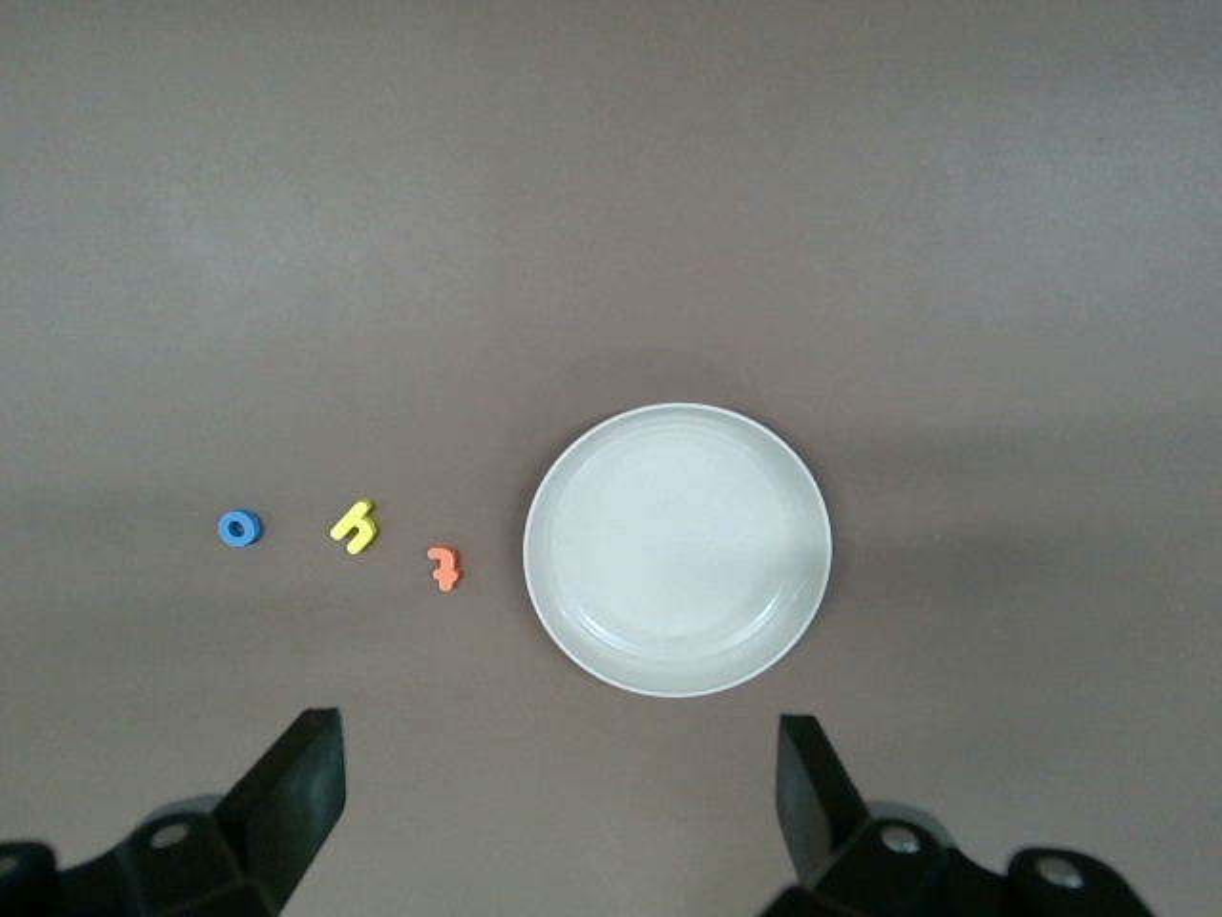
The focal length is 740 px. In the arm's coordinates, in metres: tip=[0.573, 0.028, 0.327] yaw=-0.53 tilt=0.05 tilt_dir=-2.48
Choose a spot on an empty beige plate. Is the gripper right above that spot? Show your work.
Empty beige plate: at (678, 547)
Spot straight below the gripper: (603, 471)
Gap right in the picture ≈ 0.049 m
Gap up in the picture ≈ -0.052 m
Picture right, in the arm's axes = (cos(yaw), sin(yaw)) = (cos(-0.53), sin(-0.53)) = (0.863, -0.506)
Picture up, in the arm's axes = (-sin(yaw), cos(yaw)) = (0.506, 0.863)
Move = gap right * picture right + gap up * picture up = 0.049 * (0.863, -0.506) + (-0.052) * (0.506, 0.863) = (0.016, -0.070) m
New position = tip + move = (0.573, 0.028) + (0.016, -0.070) = (0.589, -0.042) m
Distance to move = sqrt(0.016^2 + (-0.070)^2) = 0.072 m
Lined up (within 0.02 m)? 0.072 >= 0.02, so no
